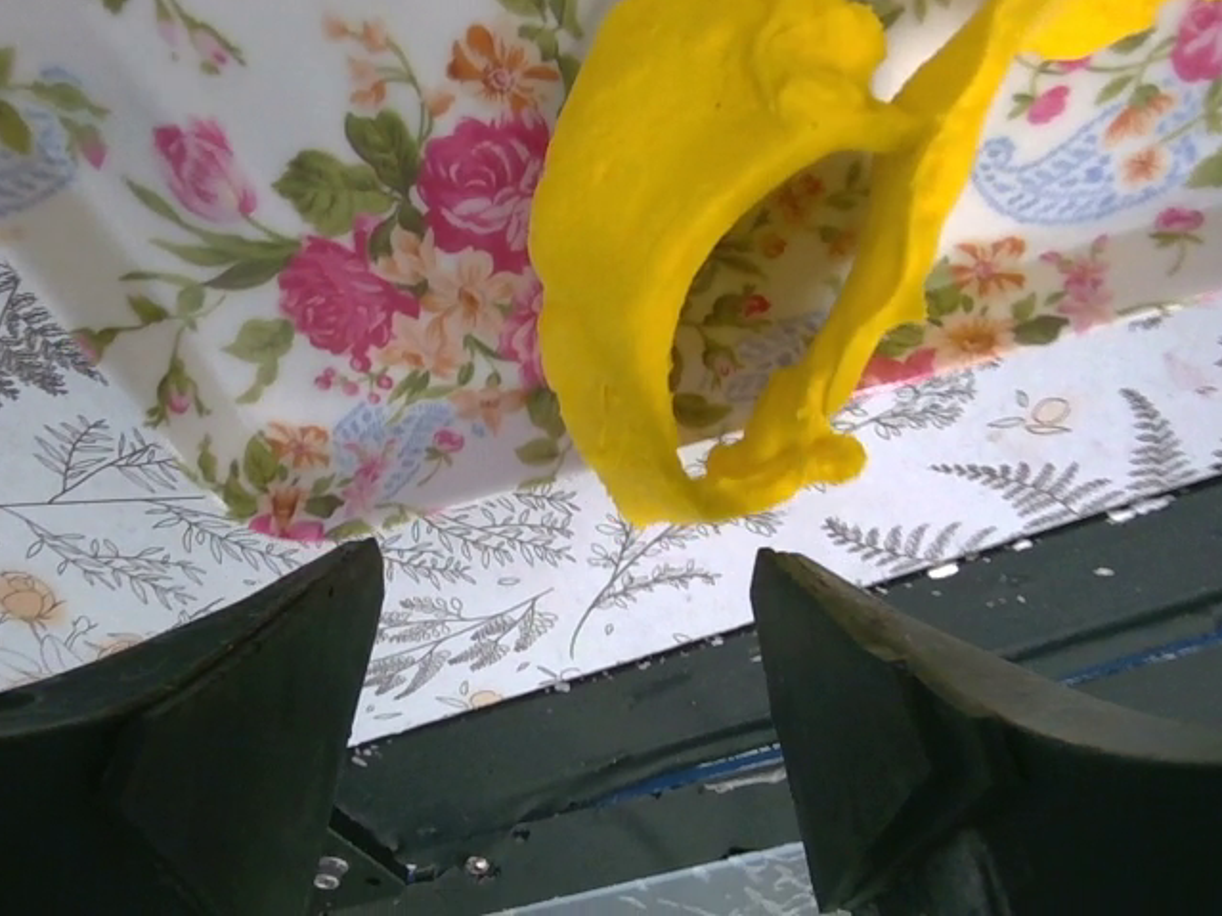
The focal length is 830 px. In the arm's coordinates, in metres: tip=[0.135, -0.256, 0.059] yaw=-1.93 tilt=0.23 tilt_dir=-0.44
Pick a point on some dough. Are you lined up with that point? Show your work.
Dough: at (658, 247)
Where the gripper would land: (560, 456)
Gap right in the picture ≈ 0.016 m
Gap up in the picture ≈ 0.054 m
Picture right, in the arm's axes = (cos(yaw), sin(yaw)) = (cos(-1.93), sin(-1.93)) = (-0.352, -0.936)
Picture up, in the arm's axes = (-sin(yaw), cos(yaw)) = (0.936, -0.352)
Move = gap right × picture right + gap up × picture up = 0.016 × (-0.352, -0.936) + 0.054 × (0.936, -0.352) = (0.045, -0.034) m
New position = tip + move = (0.135, -0.256) + (0.045, -0.034) = (0.180, -0.290) m
Distance to move = √(0.045² + (-0.034)²) = 0.056 m
Lined up (within 0.02 m)? 0.056 ≥ 0.02, so no
